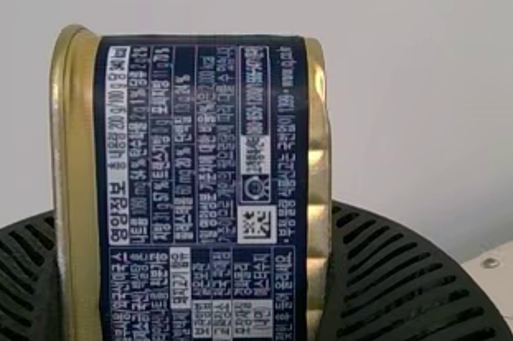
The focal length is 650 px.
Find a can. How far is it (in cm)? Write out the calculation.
Location: (193, 140)
Edge pixels: (58, 266), (327, 260)
Size in pixels = √((327 - 58)² + (266 - 260)²) = 269 px
True size ≈ 4.5 cm
Depth = focal length × true size / size in pixels = 650 × 4.5 / 269 = 10.9 cm
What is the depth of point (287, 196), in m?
0.106
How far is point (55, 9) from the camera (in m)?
0.466
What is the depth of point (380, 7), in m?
0.566
